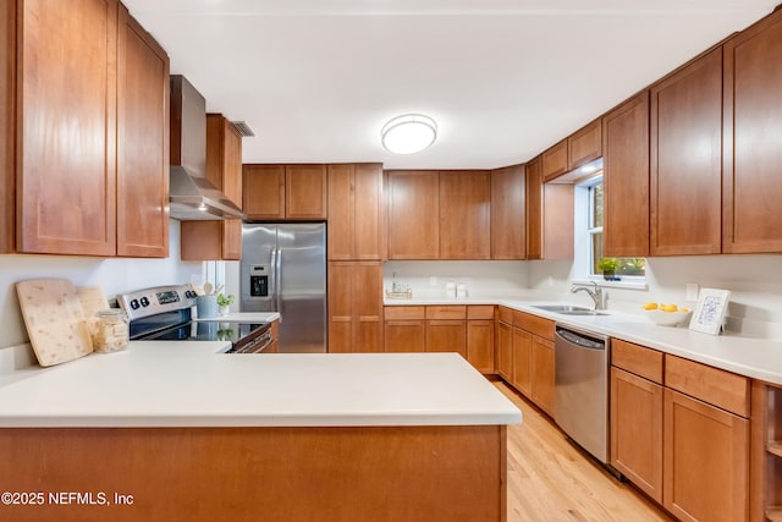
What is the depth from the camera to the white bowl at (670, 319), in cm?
220.2
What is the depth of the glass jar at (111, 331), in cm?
161.8
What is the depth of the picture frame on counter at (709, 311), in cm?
200.4
